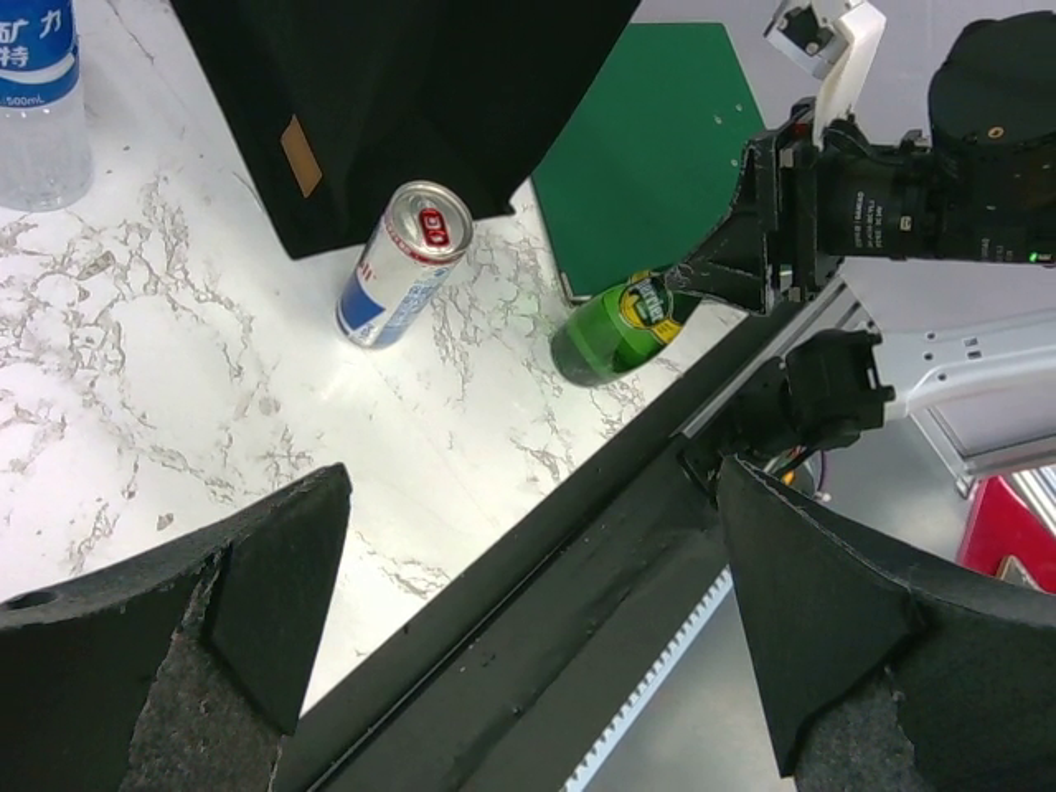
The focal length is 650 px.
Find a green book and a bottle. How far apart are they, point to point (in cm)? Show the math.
Green book: at (636, 180), depth ~ 63.3 cm
Bottle: at (614, 334), depth ~ 49.2 cm
Difference across the image ~ 16.9 cm
Depth difference = 63.3 - 49.2 = 14.1 cm
Distance = sqrt(difference across the image**2 + depth difference**2) = sqrt(16.9**2 + 14.1**2) = 22.0 cm
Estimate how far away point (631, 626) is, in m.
0.497
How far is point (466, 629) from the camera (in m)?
0.443
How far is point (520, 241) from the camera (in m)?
0.578
